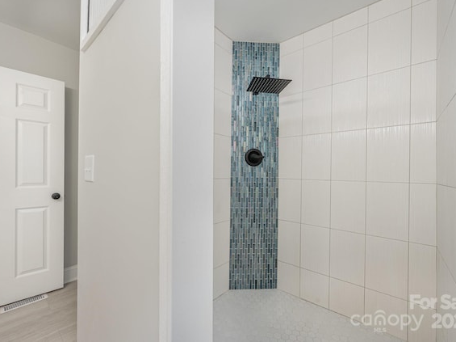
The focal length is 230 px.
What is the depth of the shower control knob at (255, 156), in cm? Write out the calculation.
Opposite edges: (244, 157), (264, 157)
Actual size ≈ 16.6 cm
Size in the image = 264 - 244 = 20 px
Distance = focal length * actual size / size in the image = 230 * 16.6 / 20 = 190.9 cm
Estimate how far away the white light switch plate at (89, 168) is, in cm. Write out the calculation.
Opposite edges: (89, 155), (89, 181)
Actual size ≈ 13.2 cm
Size in the image = 181 - 155 = 26 px
Distance = focal length * actual size / size in the image = 230 * 13.2 / 26 = 116.8 cm
